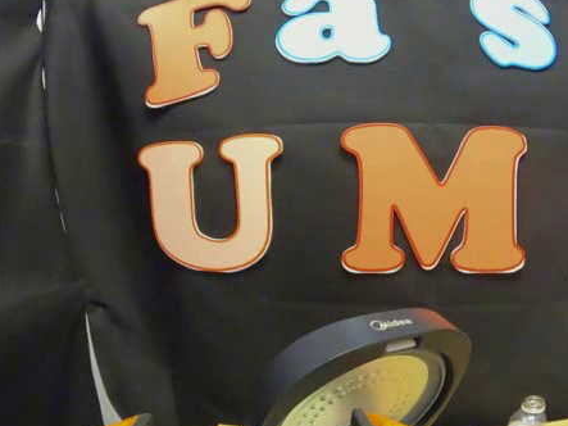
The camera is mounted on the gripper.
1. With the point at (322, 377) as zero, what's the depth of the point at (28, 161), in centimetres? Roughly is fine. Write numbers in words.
Fifty-three centimetres
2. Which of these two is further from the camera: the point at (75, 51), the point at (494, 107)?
The point at (75, 51)
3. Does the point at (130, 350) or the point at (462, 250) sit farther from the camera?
The point at (130, 350)
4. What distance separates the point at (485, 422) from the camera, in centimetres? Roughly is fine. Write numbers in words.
Seventy-one centimetres
